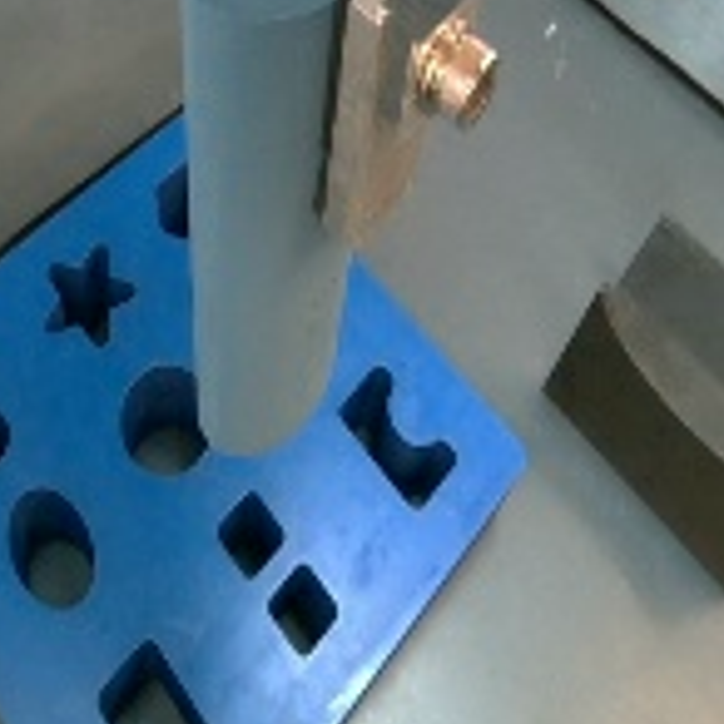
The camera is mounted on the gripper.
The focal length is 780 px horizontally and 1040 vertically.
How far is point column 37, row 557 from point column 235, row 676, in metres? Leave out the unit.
0.113
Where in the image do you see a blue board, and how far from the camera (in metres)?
column 171, row 538, 0.334 meters
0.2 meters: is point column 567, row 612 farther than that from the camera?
Yes.
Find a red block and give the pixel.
Can't see any red block.
